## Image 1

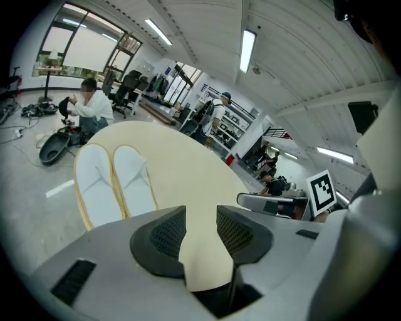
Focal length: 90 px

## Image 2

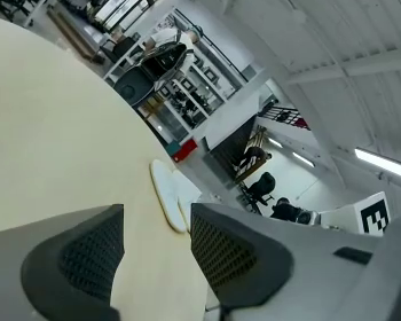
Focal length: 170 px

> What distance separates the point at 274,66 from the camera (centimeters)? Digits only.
328.3
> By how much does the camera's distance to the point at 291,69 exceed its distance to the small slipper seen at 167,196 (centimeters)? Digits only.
260.1
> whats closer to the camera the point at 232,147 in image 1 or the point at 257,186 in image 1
point at 232,147 in image 1
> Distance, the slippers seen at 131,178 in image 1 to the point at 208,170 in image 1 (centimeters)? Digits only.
44.5
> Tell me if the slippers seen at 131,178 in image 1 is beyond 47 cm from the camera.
nope
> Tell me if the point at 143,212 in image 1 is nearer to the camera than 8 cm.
nope
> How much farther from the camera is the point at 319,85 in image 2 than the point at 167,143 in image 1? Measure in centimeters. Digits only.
225.4
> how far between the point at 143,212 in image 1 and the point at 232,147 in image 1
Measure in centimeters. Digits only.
340.9
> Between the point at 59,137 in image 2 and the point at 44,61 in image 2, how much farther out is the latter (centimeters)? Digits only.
5.4
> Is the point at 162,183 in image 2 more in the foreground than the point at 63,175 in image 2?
nope
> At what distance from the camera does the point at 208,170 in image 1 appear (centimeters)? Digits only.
60.2
